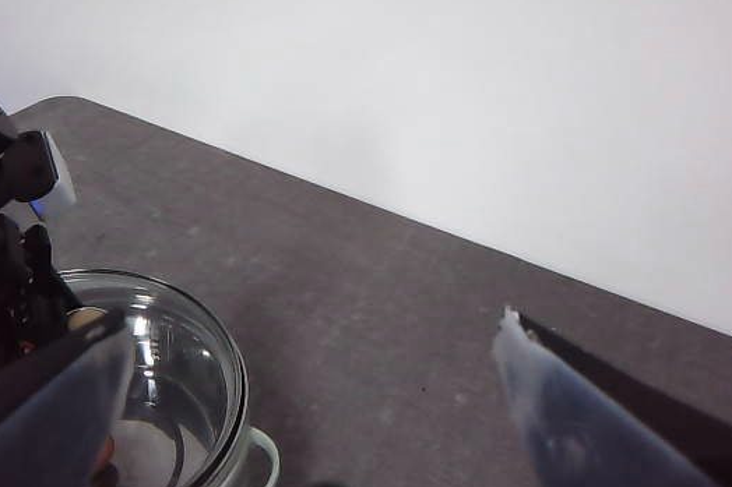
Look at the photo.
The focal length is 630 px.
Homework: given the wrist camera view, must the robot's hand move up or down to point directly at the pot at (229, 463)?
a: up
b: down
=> b
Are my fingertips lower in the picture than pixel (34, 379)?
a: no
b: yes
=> a
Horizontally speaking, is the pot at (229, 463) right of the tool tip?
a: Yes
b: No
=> b
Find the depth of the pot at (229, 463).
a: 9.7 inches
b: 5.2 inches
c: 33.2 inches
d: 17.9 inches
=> d
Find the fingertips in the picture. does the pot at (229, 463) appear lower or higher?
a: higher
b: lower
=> b
